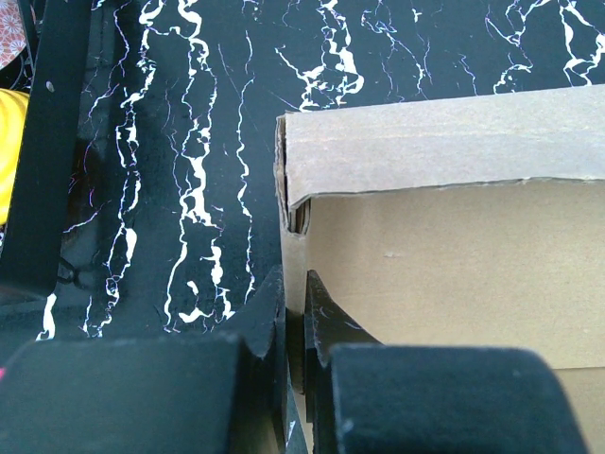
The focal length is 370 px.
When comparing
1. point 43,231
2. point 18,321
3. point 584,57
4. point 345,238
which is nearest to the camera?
point 345,238

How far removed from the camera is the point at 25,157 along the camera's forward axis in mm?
235

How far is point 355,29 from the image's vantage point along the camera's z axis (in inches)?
13.34

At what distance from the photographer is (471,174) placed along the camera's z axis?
10.7 cm

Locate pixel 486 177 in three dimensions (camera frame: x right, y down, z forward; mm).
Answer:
(53, -15, 106)

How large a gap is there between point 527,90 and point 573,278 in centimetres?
18.0

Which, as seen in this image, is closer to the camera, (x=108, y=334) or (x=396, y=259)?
(x=396, y=259)

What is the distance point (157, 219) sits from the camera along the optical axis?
28.7 centimetres

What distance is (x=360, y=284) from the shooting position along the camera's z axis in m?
0.194

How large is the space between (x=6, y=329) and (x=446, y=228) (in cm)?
30.9

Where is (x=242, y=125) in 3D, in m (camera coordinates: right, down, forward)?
(-0.052, -0.089, 0.311)

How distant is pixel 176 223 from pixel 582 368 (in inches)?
11.43

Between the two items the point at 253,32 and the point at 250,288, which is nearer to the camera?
the point at 250,288

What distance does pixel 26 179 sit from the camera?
23.5 cm

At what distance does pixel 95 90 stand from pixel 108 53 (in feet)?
0.144

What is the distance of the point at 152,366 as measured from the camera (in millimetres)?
37

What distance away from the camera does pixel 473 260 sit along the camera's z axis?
7.62 inches

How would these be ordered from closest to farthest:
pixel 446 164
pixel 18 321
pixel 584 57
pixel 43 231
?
pixel 446 164 < pixel 43 231 < pixel 18 321 < pixel 584 57

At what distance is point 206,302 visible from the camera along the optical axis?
262mm

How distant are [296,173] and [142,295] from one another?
0.206 m

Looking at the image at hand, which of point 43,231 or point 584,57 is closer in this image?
point 43,231

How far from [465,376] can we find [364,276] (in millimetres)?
158

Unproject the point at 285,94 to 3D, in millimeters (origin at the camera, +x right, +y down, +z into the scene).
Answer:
(-16, -118, 319)
